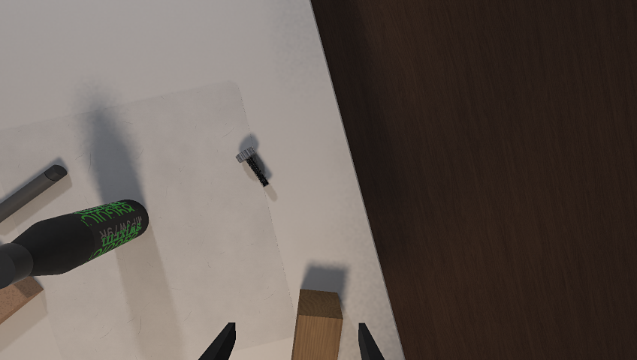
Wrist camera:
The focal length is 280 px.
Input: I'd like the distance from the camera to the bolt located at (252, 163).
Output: 33.1 cm.
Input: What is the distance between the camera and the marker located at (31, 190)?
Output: 32.2 cm.
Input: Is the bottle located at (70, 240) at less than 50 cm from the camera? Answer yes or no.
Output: Yes.
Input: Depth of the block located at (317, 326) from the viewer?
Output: 30.8 cm.
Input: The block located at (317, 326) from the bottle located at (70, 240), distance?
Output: 24.7 cm.
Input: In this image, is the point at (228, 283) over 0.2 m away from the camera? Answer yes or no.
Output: Yes.
